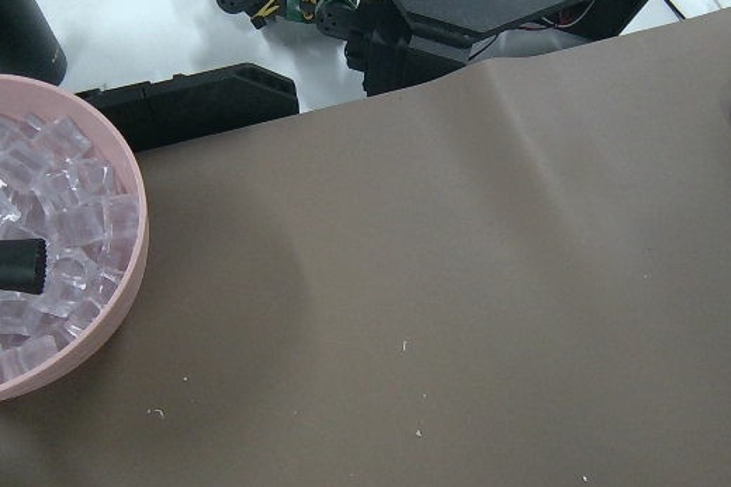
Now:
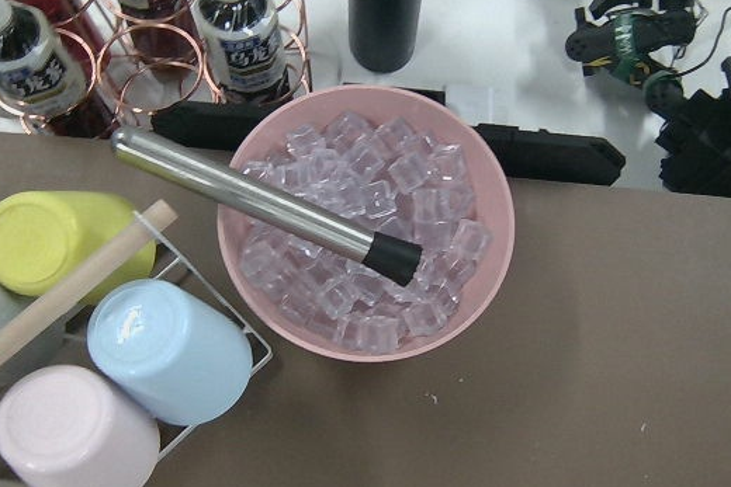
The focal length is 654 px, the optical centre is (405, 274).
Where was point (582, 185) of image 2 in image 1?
[260, 125]
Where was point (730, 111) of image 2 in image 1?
[390, 2]
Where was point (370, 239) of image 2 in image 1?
out of view
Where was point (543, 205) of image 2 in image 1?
[225, 159]
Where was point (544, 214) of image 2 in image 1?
[227, 167]
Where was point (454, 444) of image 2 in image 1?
[198, 450]
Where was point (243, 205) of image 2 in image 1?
out of view
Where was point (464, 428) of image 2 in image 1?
[205, 429]
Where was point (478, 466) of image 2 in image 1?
[234, 464]
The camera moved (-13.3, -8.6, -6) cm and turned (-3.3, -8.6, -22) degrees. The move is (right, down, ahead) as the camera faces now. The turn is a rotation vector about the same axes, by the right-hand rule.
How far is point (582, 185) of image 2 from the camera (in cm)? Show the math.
Same point in image 1: (260, 125)
Lens distortion: small
Corrected for the turn = (260, 125) rotated by (3.3, 8.6, 22) degrees = (430, 63)
Shift in x = 430 − 582 = -152 px
Pixels from centre = 430 − 405 = 25 px
Depth = (focal length × move right − pixels from centre × move ahead) / shift = (654 × (-13.3) − 25 × (-6)) / (-152) = (-8698.2 − (-150)) / (-152) = -8548.2 / (-152) = 56.2 cm
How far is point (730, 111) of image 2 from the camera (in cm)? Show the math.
Same point in image 1: (390, 2)
Lens distortion: small
Corrected for the turn = (390, 2) rotated by (3.3, 8.6, 22) degrees = (603, -14)
Shift in x = 603 − 730 = -127 px
Pixels from centre = 603 − 405 = 198 px
Depth = (focal length × move right − pixels from centre × move ahead) / shift = (654 × (-13.3) − 198 × (-6)) / (-127) = (-8698.2 − (-1188)) / (-127) = -7510.2 / (-127) = 59.1 cm
